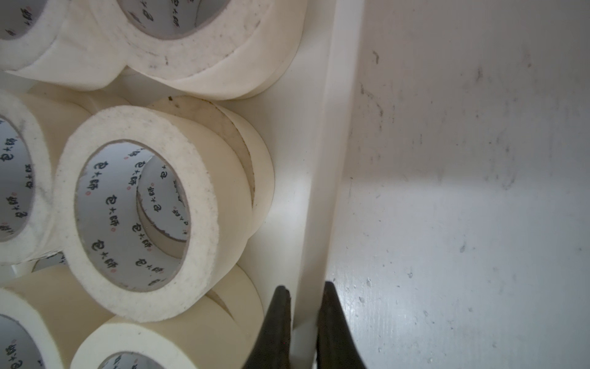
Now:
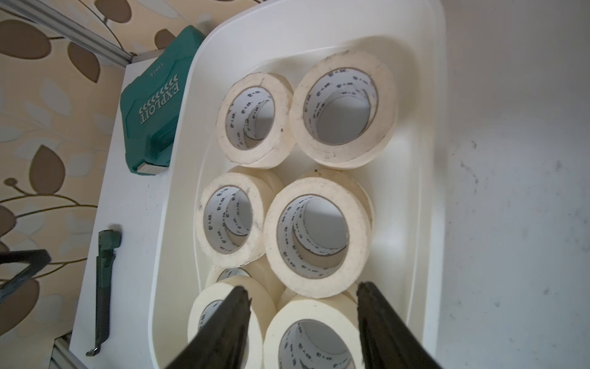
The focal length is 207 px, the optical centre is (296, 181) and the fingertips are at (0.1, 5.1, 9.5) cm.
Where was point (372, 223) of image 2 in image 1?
[256, 194]
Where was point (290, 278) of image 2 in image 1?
[101, 288]
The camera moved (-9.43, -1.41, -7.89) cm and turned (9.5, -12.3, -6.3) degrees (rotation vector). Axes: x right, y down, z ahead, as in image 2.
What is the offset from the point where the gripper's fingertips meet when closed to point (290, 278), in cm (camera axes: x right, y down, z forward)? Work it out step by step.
Match in image 1: (101, 288)
Lens distortion: small
With the camera's turn undone = (101, 288) rotated by (-9.5, 12.3, 6.3) degrees = (149, 294)
Parallax in x = 149 - 290 = -141 px
Pixels from centre = 149 - 296 = -147 px
Depth = (focal length · move right - pixels from centre · move ahead) / parallax = (207 · (-9.43) - (-147) · (-7.89)) / (-141) = (-1952.01 - 1159.83) / (-141) = -3111.84 / (-141) = 22.1 cm
Right of the camera ≈ -0.6 cm
Down from the camera ≈ 9.7 cm
From the fingertips = (right, down, depth) - fingertips = (-0.6, 9.7, 22.1) - (0.1, 5.1, 9.5) = (-0.7, 4.6, 12.6) cm
Would closing now pinch that exact spot? no
